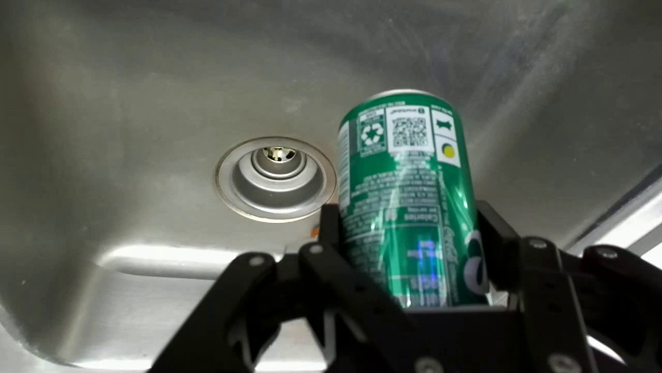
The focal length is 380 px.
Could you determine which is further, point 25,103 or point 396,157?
point 25,103

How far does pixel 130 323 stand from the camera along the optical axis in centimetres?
36.5

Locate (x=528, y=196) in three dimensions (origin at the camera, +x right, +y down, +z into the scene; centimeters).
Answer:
(14.6, 1.1, 28.4)

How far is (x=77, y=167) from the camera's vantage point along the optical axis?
306 millimetres

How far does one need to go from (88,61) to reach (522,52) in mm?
302

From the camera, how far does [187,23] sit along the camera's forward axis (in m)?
0.25

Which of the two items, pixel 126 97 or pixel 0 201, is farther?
pixel 126 97

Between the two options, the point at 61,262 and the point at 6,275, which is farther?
the point at 61,262

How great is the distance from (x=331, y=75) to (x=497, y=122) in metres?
0.14

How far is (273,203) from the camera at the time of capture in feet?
1.34

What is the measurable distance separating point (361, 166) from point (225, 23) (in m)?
0.16

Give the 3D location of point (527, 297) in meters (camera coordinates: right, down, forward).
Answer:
(0.045, 0.027, 0.089)

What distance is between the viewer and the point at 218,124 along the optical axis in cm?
31.1

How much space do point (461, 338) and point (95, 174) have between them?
0.33 meters

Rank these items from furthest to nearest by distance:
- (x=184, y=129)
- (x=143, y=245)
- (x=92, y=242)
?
(x=143, y=245) → (x=92, y=242) → (x=184, y=129)

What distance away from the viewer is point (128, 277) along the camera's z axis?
388mm

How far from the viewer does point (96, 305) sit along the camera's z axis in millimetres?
361

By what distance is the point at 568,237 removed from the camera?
0.25 metres

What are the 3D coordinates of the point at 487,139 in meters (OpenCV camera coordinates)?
(0.130, -0.036, 0.318)

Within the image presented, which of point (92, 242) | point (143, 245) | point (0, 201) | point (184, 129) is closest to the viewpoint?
point (0, 201)

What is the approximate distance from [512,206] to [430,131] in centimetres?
18.7

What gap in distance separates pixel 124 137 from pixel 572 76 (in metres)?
0.34

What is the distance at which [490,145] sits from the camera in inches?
12.54
